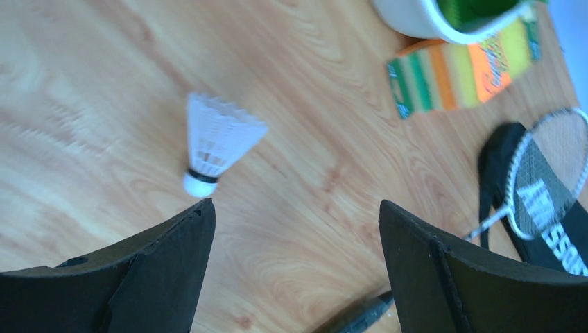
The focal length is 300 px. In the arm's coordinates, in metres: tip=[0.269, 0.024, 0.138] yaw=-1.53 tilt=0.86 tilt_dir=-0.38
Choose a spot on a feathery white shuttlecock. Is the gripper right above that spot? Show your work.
Feathery white shuttlecock: at (225, 131)
Going straight down, the gripper lands at: (231, 170)
Offset right in the picture ≈ -0.016 m
Offset up in the picture ≈ 0.036 m
Picture right, in the arm's axes = (cos(yaw), sin(yaw)) = (cos(-1.53), sin(-1.53)) = (0.041, -0.999)
Picture up, in the arm's axes = (-sin(yaw), cos(yaw)) = (0.999, 0.041)
Move = offset right × picture right + offset up × picture up = -0.016 × (0.041, -0.999) + 0.036 × (0.999, 0.041) = (0.035, 0.017) m
Target = tip + move = (0.269, 0.024) + (0.035, 0.017) = (0.304, 0.041) m
Distance to move = √(0.035² + 0.017²) = 0.039 m
Lined up (within 0.02 m)? 0.039 ≥ 0.02, so no
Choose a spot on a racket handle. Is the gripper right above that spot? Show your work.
Racket handle: at (500, 213)
Going straight down, the gripper lands at: (231, 170)
Offset right in the picture ≈ 0.379 m
Offset up in the picture ≈ -0.075 m
Picture right, in the arm's axes = (cos(yaw), sin(yaw)) = (cos(-1.53), sin(-1.53)) = (0.041, -0.999)
Picture up, in the arm's axes = (-sin(yaw), cos(yaw)) = (0.999, 0.041)
Move = offset right × picture right + offset up × picture up = 0.379 × (0.041, -0.999) + (-0.075) × (0.999, 0.041) = (-0.059, -0.382) m
Target = tip + move = (0.269, 0.024) + (-0.059, -0.382) = (0.210, -0.358) m
Distance to move = √((-0.059)² + (-0.382)²) = 0.387 m
Lined up (within 0.02 m)? 0.387 ≥ 0.02, so no
